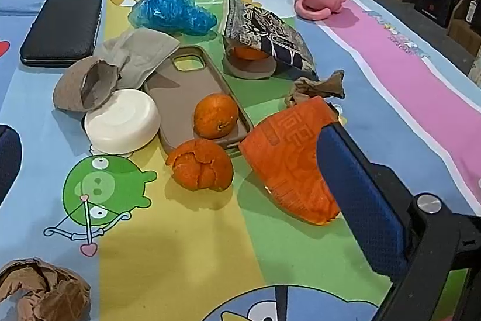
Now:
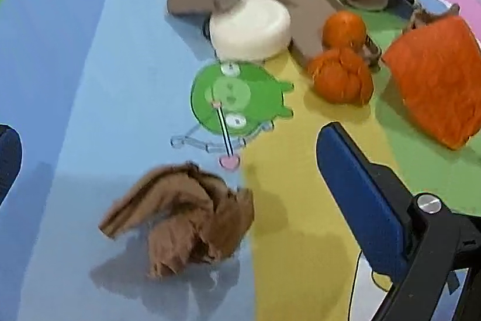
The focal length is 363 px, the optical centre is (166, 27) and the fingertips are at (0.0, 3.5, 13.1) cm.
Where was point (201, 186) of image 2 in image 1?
[41, 276]
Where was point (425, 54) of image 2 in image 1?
[282, 140]
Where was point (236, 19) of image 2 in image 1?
[106, 114]
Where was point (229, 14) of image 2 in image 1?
[101, 110]
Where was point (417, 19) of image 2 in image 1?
[297, 90]
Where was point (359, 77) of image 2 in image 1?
[213, 168]
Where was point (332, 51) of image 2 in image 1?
[191, 142]
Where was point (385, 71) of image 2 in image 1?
[244, 156]
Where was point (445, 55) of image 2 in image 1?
[302, 140]
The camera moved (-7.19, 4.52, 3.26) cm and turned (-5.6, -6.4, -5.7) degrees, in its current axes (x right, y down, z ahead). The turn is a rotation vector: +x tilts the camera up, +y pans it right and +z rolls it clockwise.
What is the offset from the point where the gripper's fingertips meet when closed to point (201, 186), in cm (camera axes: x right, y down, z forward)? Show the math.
Match in image 1: (41, 276)
Lens distortion: too large to triangulate
Depth ~ 13.1 cm
Right of the camera ~ 1.4 cm
Down from the camera ~ 6.2 cm
From the fingertips = (right, down, depth) - fingertips = (1.4, 6.2, 13.1) - (0.0, 3.5, 13.1) = (1.4, 2.7, 0.0) cm
Between the fingers? no
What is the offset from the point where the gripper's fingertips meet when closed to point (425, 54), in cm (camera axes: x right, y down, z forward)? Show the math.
Match in image 1: (282, 140)
Lens distortion: too large to triangulate
Depth ~ 19.0 cm
Right of the camera ~ 16.8 cm
Down from the camera ~ 1.8 cm
From the fingertips = (right, down, depth) - fingertips = (16.8, 1.8, 19.0) - (0.0, 3.5, 13.1) = (16.8, -1.7, 5.9) cm
Between the fingers? no
